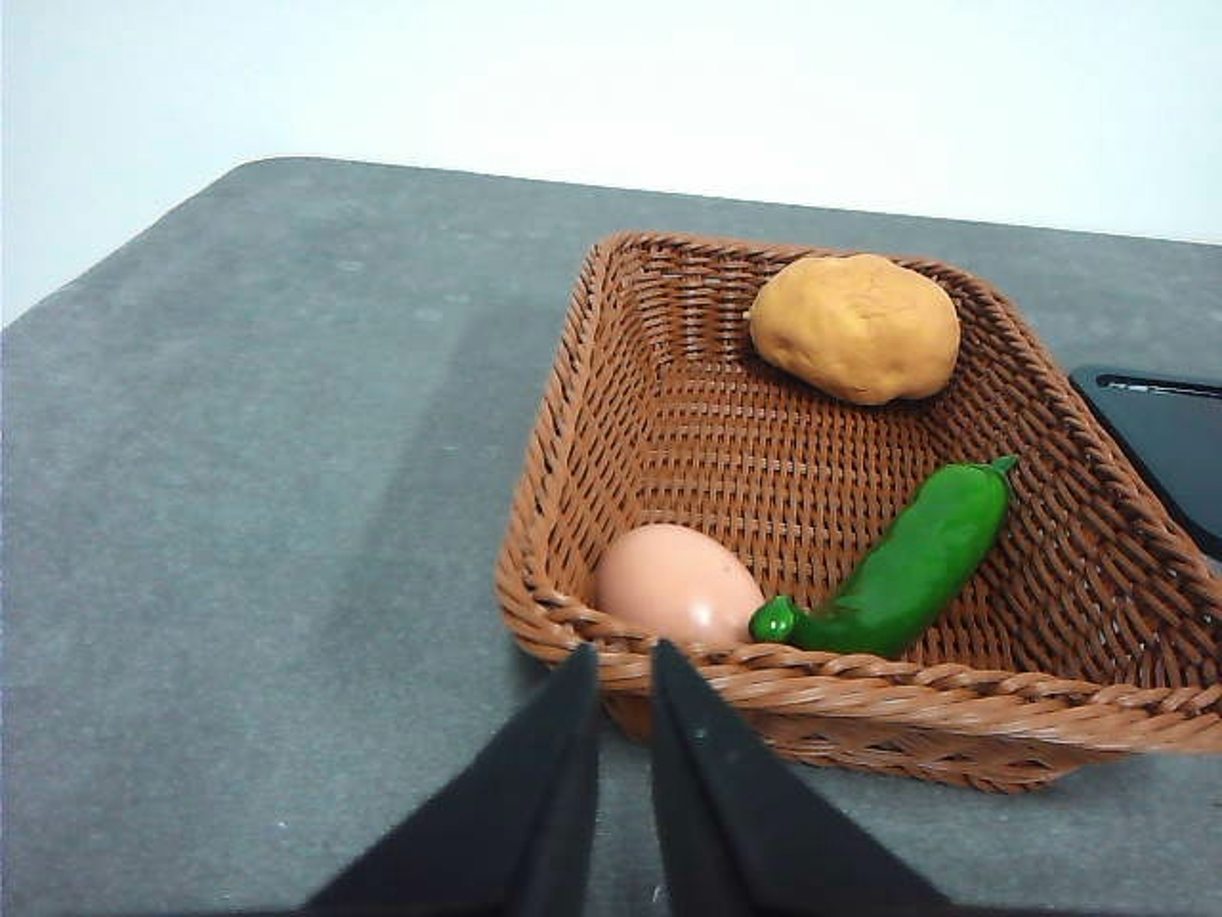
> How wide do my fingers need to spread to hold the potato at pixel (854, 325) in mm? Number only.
64
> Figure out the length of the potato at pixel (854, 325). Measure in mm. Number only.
91
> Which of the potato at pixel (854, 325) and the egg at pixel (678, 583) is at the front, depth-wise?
egg
